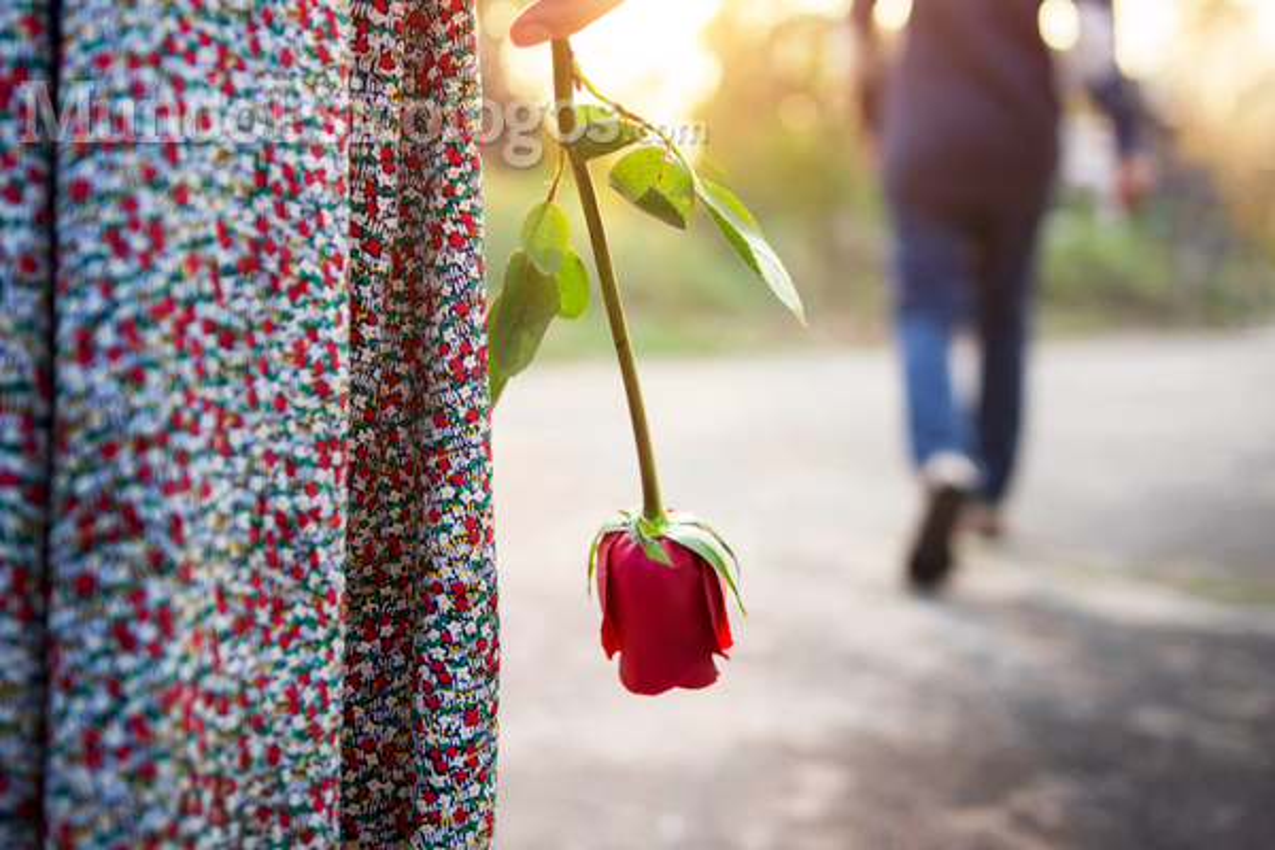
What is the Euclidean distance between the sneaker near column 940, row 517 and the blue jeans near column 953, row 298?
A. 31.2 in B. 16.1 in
B
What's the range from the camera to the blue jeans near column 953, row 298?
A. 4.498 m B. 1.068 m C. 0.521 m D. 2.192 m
D
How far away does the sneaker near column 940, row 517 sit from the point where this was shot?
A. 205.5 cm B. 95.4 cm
A
